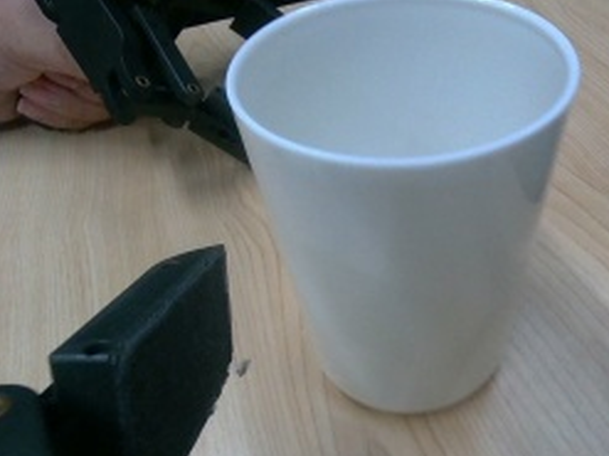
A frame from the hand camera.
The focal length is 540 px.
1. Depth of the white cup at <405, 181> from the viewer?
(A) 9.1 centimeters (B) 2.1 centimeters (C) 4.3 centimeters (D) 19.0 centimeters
A
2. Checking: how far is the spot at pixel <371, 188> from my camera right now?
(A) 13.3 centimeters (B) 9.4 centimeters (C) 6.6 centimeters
B
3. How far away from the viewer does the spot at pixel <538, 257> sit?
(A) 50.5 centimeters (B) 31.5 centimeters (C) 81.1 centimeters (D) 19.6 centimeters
D
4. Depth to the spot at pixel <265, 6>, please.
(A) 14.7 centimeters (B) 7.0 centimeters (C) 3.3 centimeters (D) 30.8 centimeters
D
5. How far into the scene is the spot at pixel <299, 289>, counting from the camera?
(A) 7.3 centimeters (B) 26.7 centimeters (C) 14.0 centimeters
C
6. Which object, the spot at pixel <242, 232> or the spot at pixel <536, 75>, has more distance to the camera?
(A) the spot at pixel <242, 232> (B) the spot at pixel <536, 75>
A
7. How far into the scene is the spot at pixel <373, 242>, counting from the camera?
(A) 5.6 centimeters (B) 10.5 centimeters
B
